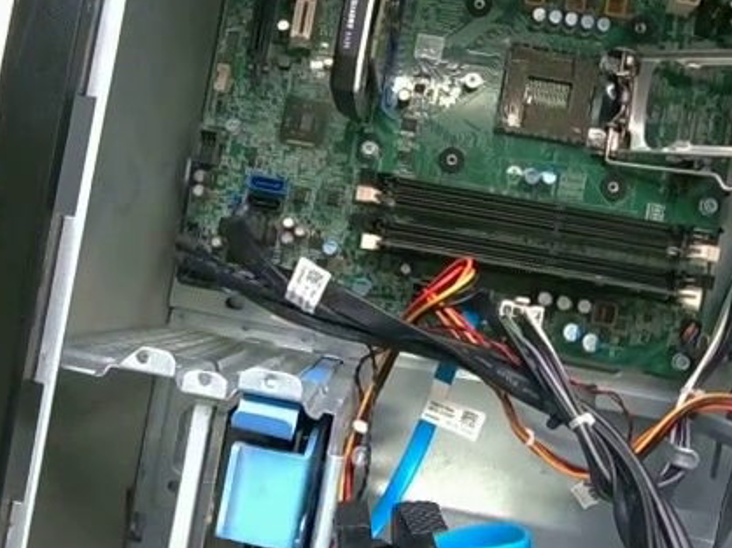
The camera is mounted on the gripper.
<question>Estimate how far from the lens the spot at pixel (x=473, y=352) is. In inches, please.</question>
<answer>About 10.4 in</answer>
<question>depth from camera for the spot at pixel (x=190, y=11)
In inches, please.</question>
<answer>About 11.4 in</answer>
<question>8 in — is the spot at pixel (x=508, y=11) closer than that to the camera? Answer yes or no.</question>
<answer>No</answer>
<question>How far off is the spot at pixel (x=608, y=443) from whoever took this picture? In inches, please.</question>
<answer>About 10.2 in</answer>
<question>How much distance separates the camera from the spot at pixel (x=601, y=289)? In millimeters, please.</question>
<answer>About 319 mm</answer>
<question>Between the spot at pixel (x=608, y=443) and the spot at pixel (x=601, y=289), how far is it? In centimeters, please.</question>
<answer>About 8.3 cm</answer>
